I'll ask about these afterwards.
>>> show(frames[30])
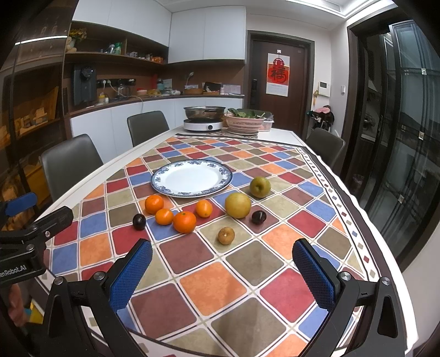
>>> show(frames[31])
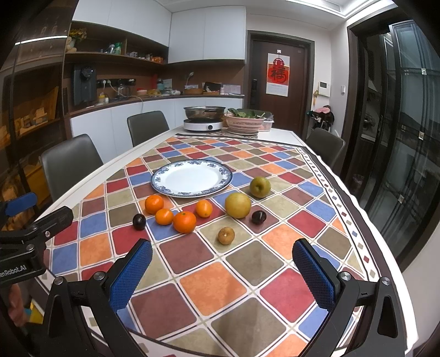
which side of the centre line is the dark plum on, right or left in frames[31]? left
